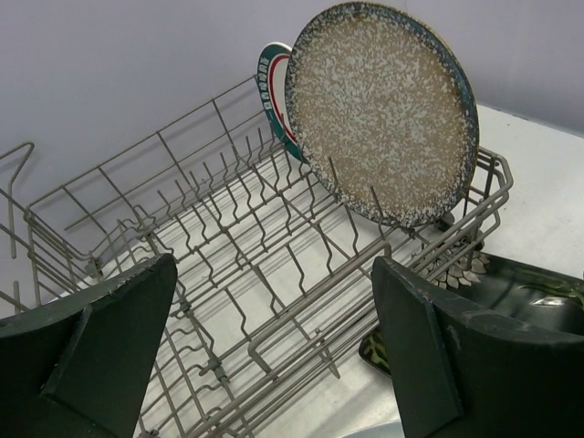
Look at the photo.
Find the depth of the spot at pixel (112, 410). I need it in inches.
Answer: Maybe 3.8 in.
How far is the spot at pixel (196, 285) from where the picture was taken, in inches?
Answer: It's 22.0 in away.
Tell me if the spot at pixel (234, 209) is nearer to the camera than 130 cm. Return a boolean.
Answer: True
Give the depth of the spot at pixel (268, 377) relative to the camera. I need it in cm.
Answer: About 28.6 cm.
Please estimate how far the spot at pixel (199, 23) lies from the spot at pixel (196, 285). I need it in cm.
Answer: Looks like 40.3 cm.
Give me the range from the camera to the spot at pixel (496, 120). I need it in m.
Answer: Approximately 0.627 m.
